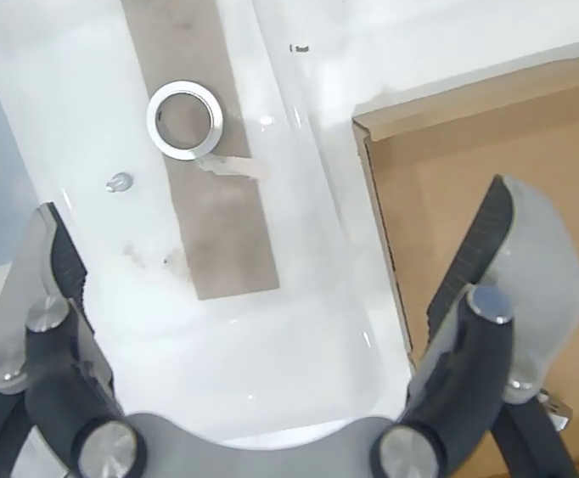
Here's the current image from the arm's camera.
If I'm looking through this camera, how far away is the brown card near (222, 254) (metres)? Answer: 0.29 m
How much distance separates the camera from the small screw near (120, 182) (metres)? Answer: 0.27 m
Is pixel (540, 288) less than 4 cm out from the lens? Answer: no
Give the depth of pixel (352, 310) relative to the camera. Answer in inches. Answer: 12 in
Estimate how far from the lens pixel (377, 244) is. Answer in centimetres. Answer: 29 cm
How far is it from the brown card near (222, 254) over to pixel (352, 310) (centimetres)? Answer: 10 cm
